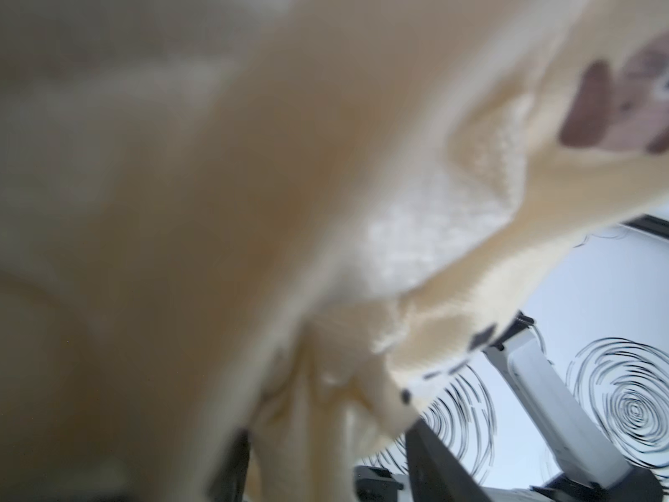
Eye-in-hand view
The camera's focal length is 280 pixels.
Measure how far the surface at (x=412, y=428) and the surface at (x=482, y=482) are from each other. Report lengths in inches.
22.4
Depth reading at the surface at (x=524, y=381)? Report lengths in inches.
15.3
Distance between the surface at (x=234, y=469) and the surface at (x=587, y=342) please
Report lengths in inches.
30.8
